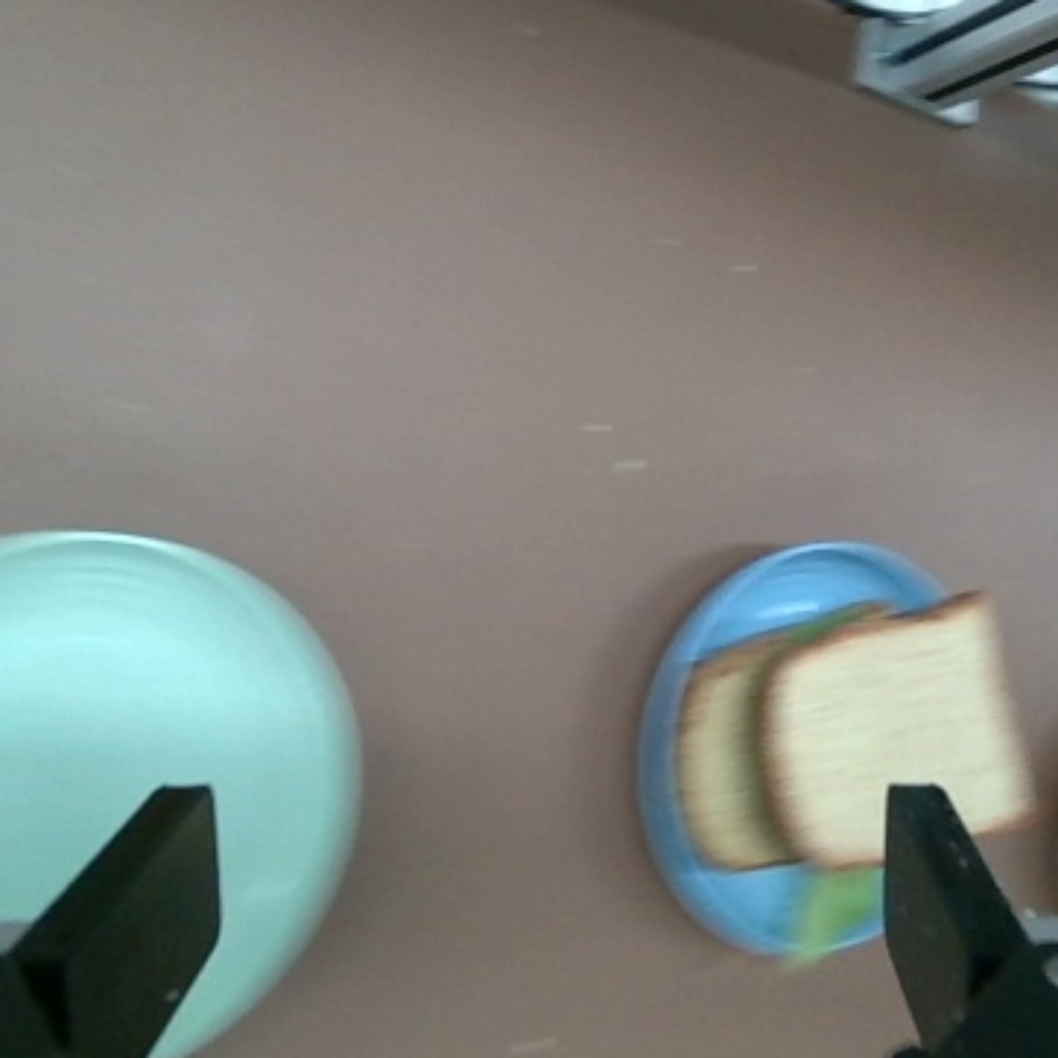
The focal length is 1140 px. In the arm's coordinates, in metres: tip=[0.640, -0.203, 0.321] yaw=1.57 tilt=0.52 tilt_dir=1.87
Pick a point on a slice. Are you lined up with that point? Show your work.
Slice: at (881, 676)
Where the gripper would land: (225, 595)
Error right in the image ≈ 0.254 m
Error up in the image ≈ -0.046 m
Image right, in the arm's axes = (cos(yaw), sin(yaw)) = (cos(1.57), sin(1.57)) = (0.001, 1.000)
Image up, in the arm's axes = (-sin(yaw), cos(yaw)) = (-1.000, 0.001)
Move = error right × image right + error up × image up = 0.254 × (0.001, 1.000) + (-0.046) × (-1.000, 0.001) = (0.046, 0.254) m
Goal = tip + move = (0.640, -0.203) + (0.046, 0.254) = (0.686, 0.051) m
Distance to move = √(0.046² + 0.254²) = 0.258 m
Lined up (within 0.02 m)? 0.258 ≥ 0.02, so no
